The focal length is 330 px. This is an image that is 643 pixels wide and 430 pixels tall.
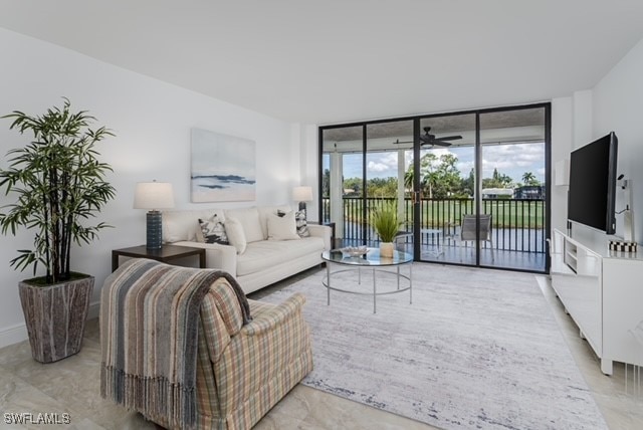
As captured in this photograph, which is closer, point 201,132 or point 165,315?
point 165,315

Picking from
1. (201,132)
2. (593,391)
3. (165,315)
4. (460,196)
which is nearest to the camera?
(165,315)

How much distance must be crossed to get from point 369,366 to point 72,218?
237 centimetres

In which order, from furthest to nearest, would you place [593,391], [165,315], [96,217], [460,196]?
[460,196] → [96,217] → [593,391] → [165,315]

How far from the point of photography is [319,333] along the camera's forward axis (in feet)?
8.78

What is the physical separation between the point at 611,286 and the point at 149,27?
3642 mm

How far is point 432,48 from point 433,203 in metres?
3.32

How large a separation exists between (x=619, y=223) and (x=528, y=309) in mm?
1209

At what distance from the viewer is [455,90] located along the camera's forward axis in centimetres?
409

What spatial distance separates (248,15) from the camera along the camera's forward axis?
7.80 feet

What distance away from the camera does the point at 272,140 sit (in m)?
5.58

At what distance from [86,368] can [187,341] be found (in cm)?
144

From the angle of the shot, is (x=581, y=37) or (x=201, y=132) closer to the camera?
(x=581, y=37)

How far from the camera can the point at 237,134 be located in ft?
15.8

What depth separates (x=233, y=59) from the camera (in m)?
3.14

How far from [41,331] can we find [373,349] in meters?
2.24

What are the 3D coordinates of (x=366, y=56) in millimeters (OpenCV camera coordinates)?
(412, -1459, 3084)

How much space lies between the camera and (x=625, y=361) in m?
2.04

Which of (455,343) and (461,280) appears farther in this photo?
(461,280)

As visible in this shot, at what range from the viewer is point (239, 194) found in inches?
189

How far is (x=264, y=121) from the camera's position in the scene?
17.6ft

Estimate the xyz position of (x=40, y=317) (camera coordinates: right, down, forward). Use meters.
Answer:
(-1.85, 0.68, 2.21)

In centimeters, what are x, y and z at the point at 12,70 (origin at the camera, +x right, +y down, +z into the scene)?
(-237, -111, 257)
